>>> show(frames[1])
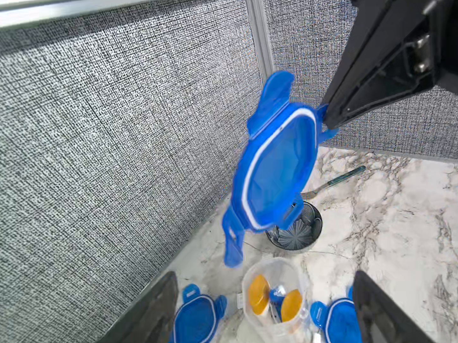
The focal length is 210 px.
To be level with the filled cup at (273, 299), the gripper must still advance 9.1 cm.
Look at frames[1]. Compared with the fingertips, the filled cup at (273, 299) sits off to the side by 1.5 cm to the right.
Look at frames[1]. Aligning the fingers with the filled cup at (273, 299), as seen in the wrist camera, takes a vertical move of 16.0 cm down.
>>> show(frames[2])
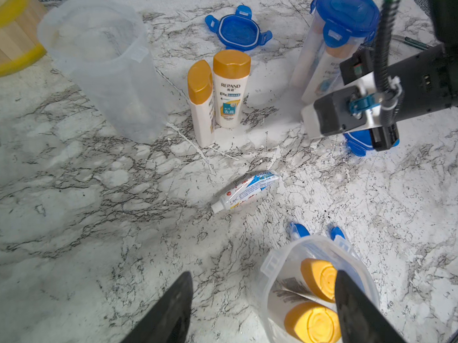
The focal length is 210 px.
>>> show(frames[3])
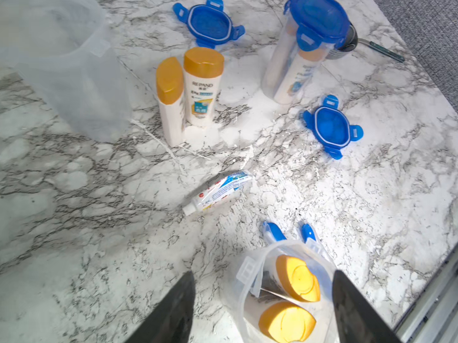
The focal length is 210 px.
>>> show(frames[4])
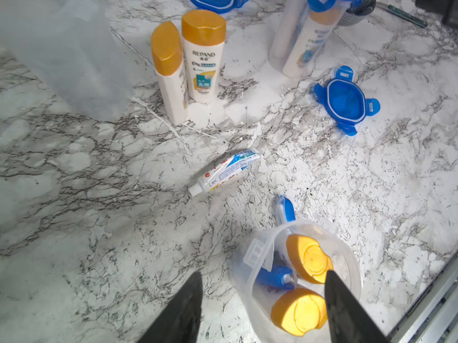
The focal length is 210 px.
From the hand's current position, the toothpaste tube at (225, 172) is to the left.
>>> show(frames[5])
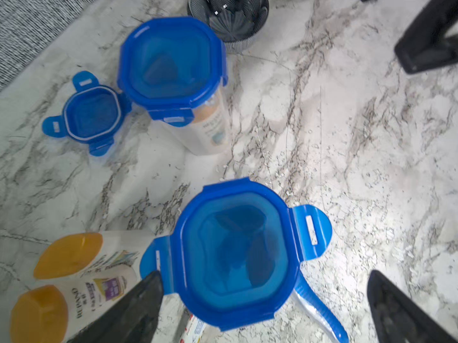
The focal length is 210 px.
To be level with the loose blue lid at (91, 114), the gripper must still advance 23.6 cm.
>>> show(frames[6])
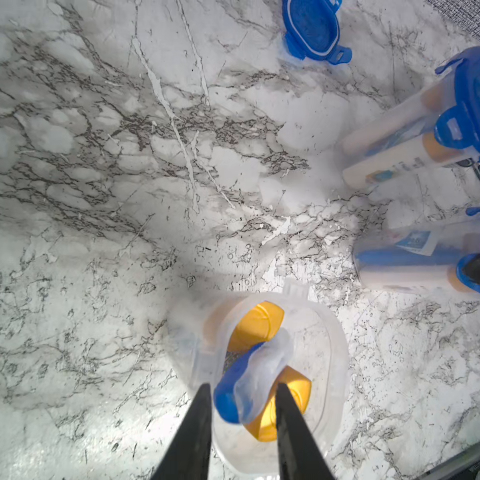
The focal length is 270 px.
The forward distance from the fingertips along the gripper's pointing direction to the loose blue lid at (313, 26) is 34.1 cm.
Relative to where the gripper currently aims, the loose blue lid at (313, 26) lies 9.2 cm to the right and 16.2 cm up.
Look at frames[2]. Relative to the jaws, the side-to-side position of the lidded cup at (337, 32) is 9.3 cm to the right.
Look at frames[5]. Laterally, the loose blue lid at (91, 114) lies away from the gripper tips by 23.9 cm to the left.
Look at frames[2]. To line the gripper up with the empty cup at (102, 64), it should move 13.2 cm to the left and 7.4 cm up.
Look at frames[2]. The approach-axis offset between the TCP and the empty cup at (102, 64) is 13.1 cm.
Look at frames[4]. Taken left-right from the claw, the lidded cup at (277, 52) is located 2.8 cm to the right.
